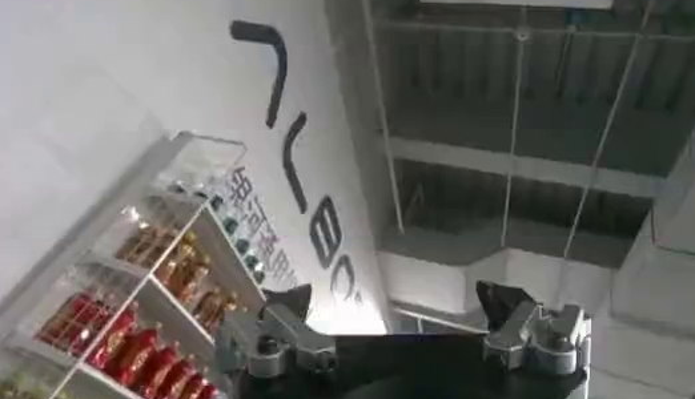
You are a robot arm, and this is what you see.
### Find the depth of point 317,85. [m] Tell me briefly.
It's roughly 2.91 meters from the lens.

### Now determine: point 554,196 or point 542,124, which is farther from the camera? Tell me briefly.
Point 554,196 lies farther out.

### Check if point 81,220 is closer to camera than point 426,41.
Yes.

